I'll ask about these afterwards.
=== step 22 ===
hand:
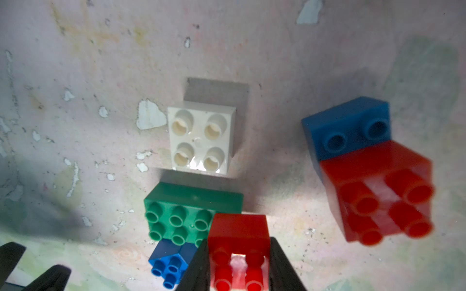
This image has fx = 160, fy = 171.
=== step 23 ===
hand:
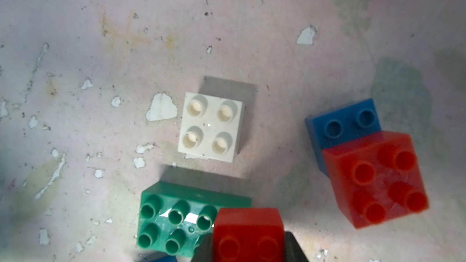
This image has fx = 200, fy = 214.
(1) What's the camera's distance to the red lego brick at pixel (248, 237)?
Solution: Estimated at 8.4 centimetres.
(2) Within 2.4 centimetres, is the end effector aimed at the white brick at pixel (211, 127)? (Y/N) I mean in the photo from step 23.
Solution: N.
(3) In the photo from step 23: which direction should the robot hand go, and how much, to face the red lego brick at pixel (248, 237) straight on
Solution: Correction is 0.2 centimetres right and 1.1 centimetres up.
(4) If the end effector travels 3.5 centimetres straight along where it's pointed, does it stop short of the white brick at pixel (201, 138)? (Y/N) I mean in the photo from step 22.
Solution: N.
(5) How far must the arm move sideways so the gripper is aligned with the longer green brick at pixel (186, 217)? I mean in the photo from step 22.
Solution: Around 3.3 centimetres left.
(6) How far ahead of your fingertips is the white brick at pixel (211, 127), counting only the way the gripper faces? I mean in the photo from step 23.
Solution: About 3.4 centimetres along the axis.
